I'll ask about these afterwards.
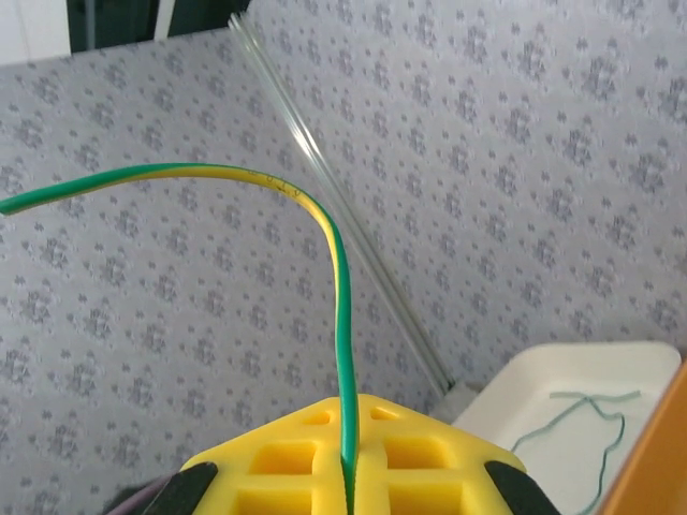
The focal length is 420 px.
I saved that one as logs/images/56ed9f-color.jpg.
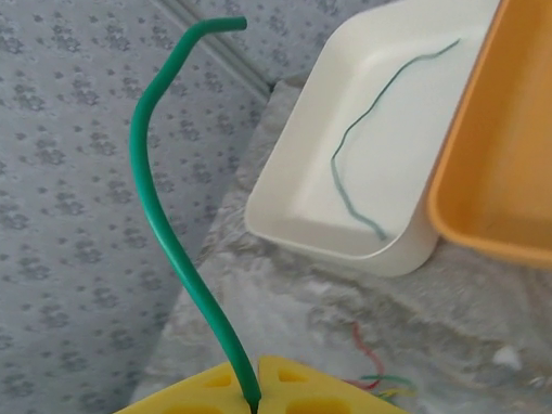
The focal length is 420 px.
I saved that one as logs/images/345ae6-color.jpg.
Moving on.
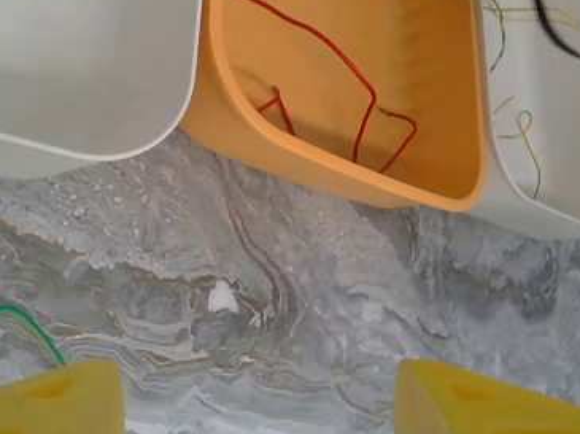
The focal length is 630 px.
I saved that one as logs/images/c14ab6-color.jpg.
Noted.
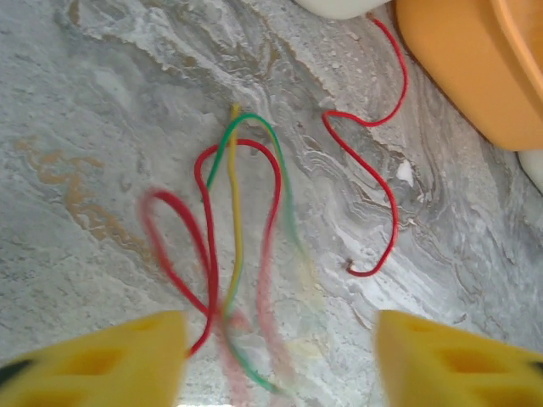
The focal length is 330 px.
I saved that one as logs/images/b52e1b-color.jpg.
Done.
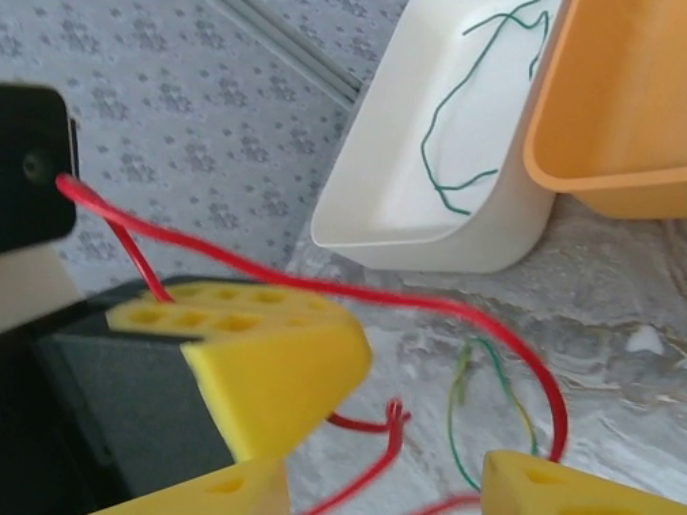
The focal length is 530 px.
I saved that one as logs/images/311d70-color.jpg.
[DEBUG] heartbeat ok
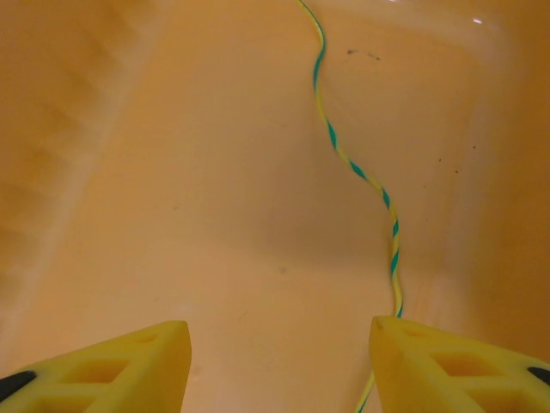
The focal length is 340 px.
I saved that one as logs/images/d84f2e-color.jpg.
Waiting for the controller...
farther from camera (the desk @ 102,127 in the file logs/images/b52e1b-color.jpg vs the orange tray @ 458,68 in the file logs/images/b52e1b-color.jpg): the orange tray
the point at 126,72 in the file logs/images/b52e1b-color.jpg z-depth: 0.134 m
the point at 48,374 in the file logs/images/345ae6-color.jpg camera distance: 0.654 m
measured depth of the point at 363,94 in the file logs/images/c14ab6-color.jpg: 0.466 m
